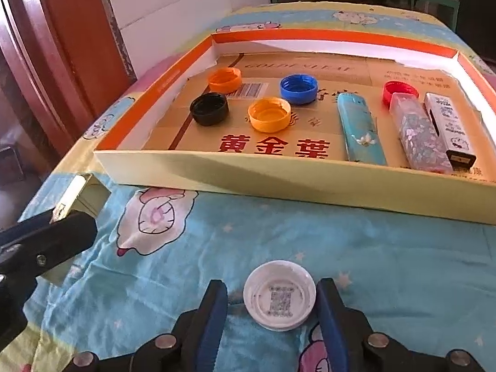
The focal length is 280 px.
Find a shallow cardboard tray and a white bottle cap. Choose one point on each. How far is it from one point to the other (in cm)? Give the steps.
Shallow cardboard tray: pixel (321, 187), depth: about 14.4 cm
White bottle cap: pixel (279, 295), depth: about 12.1 cm
Offset in the image plane: about 5.4 cm
Depth offset = 14.4 - 12.1 = 2.3 cm
Total distance = sqrt(offset in the image plane^2 + depth offset^2) = sqrt(5.4^2 + 2.3^2) = 5.9 cm
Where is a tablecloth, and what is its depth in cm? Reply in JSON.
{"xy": [414, 261], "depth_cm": 12.8}
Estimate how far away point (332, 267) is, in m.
0.131
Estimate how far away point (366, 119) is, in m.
0.179
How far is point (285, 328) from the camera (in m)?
0.112
